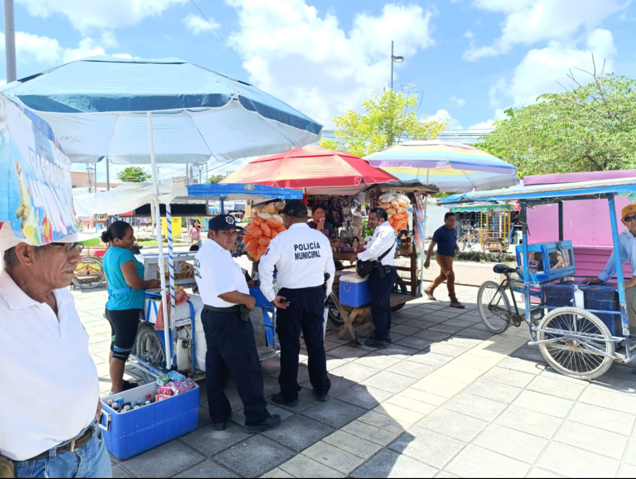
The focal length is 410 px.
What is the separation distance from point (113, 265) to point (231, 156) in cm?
248

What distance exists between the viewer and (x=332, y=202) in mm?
7918

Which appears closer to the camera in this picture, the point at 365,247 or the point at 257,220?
the point at 257,220

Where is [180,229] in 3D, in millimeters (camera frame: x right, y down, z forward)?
(-8622, -598, 25828)

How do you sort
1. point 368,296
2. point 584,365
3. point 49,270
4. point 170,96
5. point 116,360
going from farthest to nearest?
point 368,296, point 584,365, point 116,360, point 170,96, point 49,270

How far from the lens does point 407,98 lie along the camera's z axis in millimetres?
15641

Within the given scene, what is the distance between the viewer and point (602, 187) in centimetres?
416

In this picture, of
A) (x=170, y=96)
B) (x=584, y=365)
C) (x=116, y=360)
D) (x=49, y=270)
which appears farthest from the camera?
(x=584, y=365)

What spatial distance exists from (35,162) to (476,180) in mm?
8831

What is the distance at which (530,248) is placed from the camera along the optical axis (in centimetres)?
520

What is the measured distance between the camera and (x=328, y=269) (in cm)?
421

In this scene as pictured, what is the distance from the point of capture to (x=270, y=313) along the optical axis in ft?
15.9

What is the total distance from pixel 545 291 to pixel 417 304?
11.3 ft

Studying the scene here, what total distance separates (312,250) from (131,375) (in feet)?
8.83

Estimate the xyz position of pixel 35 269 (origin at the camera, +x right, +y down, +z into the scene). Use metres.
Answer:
(-1.10, 0.12, 1.61)

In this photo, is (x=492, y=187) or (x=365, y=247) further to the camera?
(x=492, y=187)

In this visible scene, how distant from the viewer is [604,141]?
11.8 m

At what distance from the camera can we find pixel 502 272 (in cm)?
565

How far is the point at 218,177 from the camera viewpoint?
63.2m

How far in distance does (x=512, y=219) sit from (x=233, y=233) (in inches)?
764

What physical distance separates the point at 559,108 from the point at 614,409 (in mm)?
12911

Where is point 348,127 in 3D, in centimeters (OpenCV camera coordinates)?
(117, -432, 1593)
